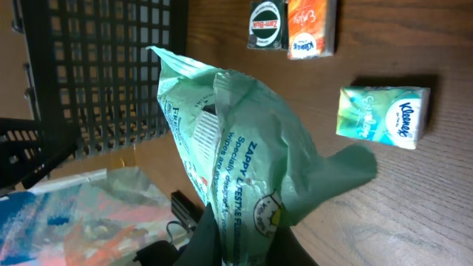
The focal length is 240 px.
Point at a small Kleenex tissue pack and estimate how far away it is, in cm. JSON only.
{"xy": [381, 111], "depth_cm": 21.6}
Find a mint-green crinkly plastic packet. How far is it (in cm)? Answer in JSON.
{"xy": [263, 177], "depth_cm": 6.3}
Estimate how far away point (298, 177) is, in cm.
6.5
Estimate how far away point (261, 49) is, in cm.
33.2
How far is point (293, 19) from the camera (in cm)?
27.7
